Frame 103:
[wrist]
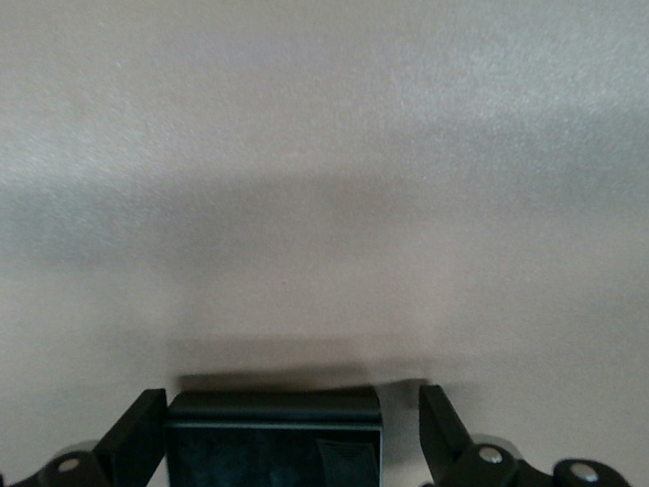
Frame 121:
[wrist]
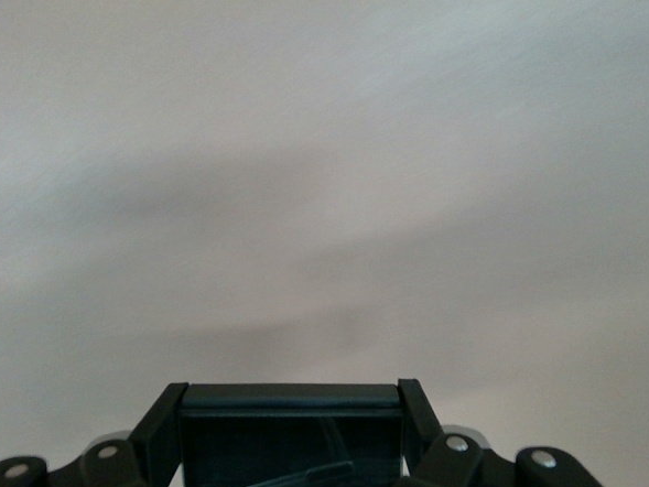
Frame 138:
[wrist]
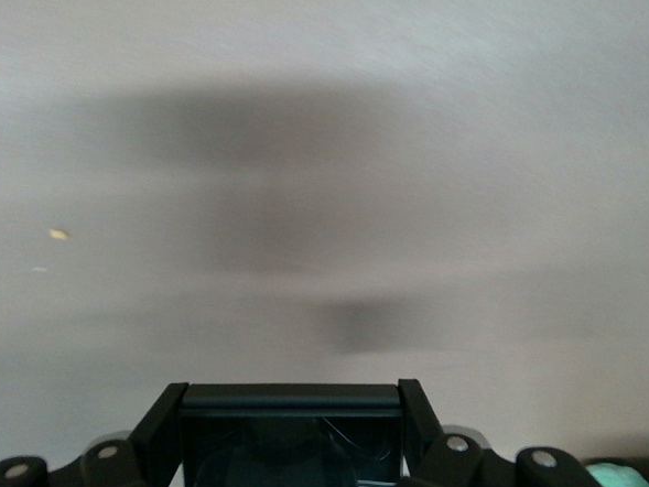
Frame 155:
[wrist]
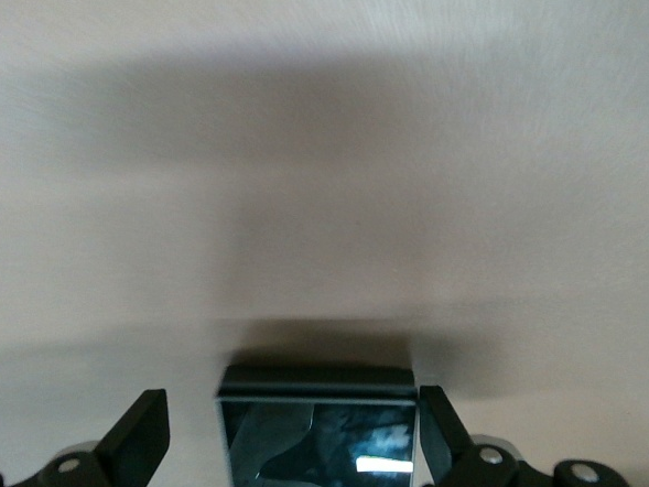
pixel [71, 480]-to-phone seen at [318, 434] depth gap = 5.7 cm
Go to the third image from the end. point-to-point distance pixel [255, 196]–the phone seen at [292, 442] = 12.5 cm
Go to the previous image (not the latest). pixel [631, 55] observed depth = 16.4 cm
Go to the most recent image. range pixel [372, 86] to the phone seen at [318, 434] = 12.0 cm
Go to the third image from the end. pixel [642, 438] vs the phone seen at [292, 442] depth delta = 14.9 cm
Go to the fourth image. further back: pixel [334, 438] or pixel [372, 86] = pixel [334, 438]
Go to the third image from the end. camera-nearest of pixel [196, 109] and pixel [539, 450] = pixel [539, 450]
